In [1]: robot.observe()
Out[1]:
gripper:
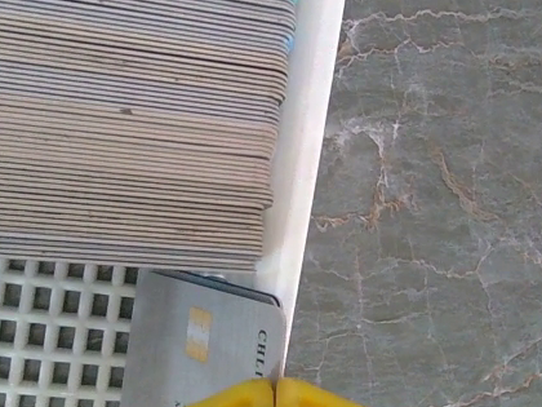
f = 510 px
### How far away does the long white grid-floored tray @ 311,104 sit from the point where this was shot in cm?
10.5 cm

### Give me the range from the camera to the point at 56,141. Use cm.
8.1 cm

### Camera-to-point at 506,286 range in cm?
16.2 cm

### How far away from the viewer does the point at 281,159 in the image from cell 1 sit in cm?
10.3 cm

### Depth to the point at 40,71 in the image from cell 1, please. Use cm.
8.1 cm

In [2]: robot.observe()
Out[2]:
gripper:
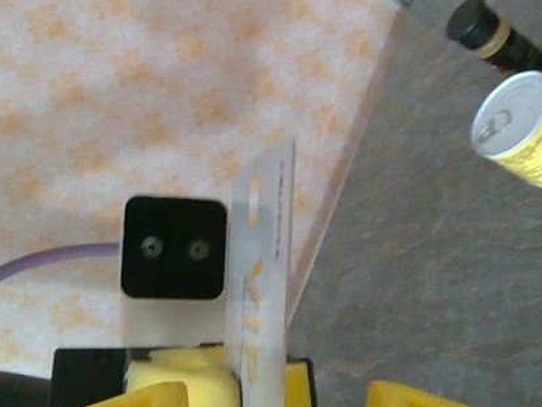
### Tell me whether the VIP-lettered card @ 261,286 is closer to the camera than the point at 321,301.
yes

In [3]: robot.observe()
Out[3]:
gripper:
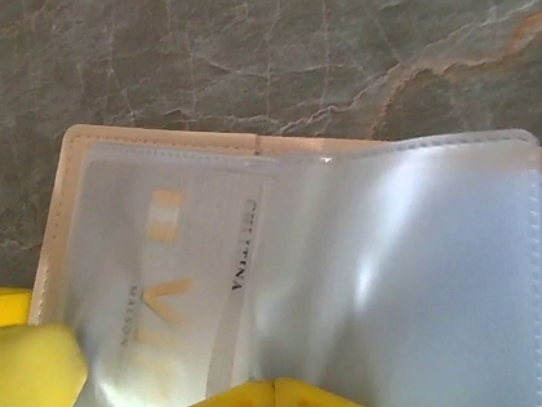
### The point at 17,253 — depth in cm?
15.5 cm

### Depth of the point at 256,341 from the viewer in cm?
10.1 cm

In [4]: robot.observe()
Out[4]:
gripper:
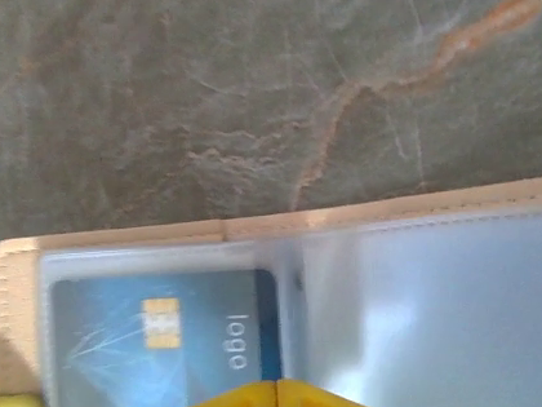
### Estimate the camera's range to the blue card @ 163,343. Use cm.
11.0 cm

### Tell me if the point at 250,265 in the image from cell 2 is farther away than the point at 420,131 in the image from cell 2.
no

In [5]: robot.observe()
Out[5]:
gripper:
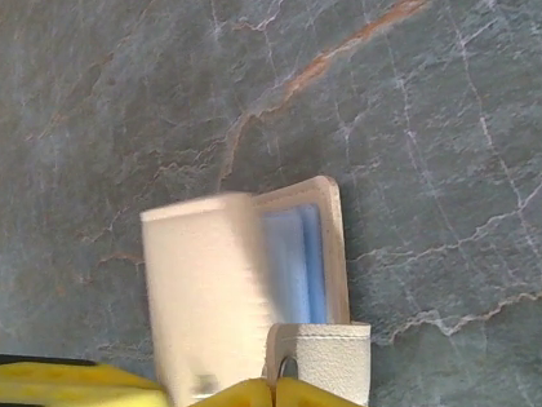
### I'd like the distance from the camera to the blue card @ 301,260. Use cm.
14.7 cm

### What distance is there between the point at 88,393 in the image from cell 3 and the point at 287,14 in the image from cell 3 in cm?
10.0 cm

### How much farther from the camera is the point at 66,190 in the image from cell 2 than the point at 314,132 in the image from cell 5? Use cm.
53.8 cm

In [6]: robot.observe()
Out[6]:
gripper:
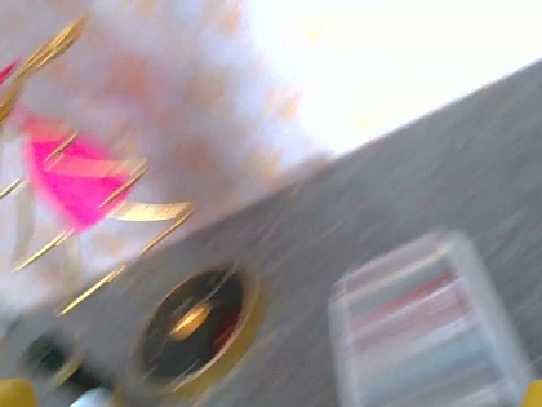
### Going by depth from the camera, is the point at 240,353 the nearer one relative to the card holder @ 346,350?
no

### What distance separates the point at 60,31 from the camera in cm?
58.2 cm

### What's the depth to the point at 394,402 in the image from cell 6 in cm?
29.2 cm

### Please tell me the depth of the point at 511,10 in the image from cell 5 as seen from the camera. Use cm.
11.8 cm

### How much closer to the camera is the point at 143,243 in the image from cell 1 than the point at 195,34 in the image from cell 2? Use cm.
67.2 cm

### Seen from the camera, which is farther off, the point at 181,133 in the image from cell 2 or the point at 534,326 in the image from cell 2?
the point at 181,133 in the image from cell 2

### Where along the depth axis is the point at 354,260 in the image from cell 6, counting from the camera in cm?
48.7 cm

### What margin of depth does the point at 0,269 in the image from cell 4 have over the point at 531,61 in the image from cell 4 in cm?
3.6 cm

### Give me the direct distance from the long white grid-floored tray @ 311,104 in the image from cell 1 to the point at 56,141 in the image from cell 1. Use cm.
5.0 cm

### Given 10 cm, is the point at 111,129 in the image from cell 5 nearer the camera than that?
no

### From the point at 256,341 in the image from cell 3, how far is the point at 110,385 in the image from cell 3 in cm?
4.0 cm

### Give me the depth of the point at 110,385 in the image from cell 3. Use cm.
11.6 cm

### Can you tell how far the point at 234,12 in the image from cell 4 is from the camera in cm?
13.6 cm

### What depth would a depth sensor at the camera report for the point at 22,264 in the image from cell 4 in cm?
12.1 cm

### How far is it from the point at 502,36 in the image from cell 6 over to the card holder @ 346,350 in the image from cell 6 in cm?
39.8 cm

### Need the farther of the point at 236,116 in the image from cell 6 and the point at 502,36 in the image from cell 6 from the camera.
the point at 236,116 in the image from cell 6

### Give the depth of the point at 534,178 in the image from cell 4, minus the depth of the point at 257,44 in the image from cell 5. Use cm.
-9.5 cm

